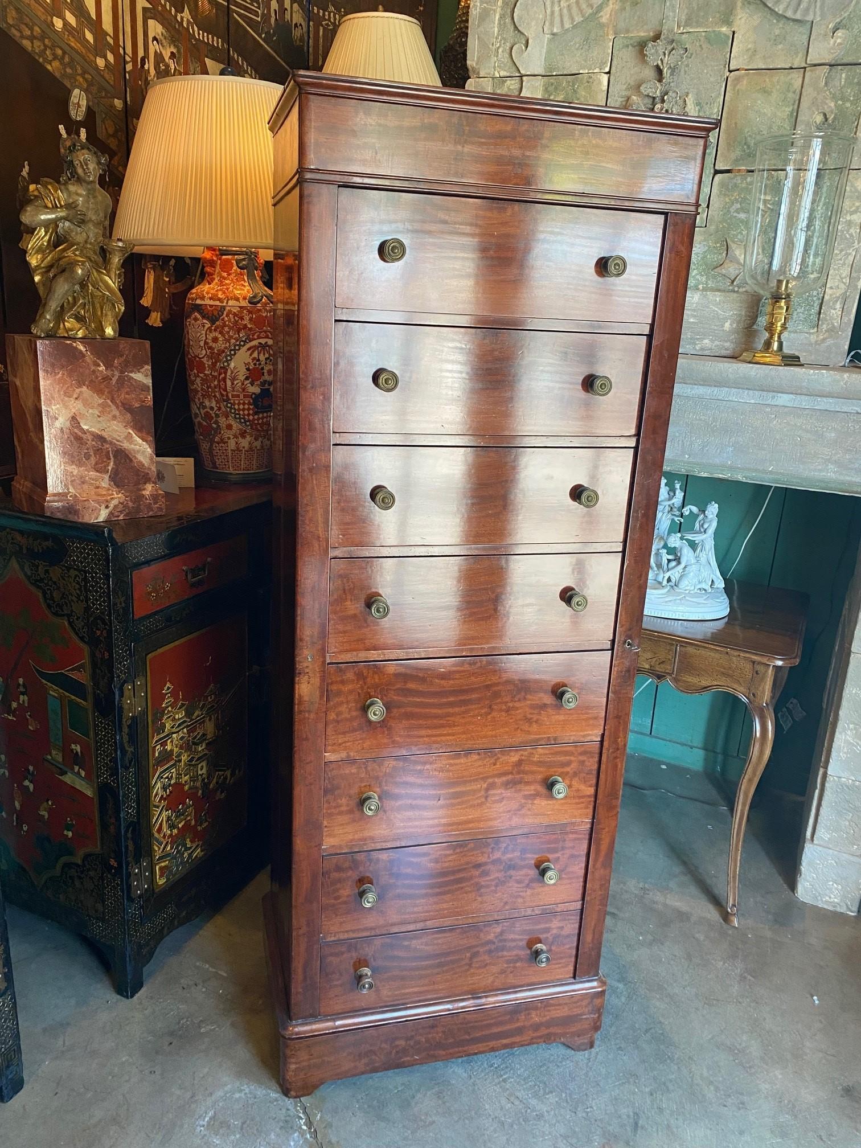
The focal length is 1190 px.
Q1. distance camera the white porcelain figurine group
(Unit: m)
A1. roughly 2.64 meters

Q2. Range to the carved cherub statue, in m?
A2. roughly 2.13 meters

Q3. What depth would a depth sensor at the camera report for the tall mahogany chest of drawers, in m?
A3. roughly 1.91 meters

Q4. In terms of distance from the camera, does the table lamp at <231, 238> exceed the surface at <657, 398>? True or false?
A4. true

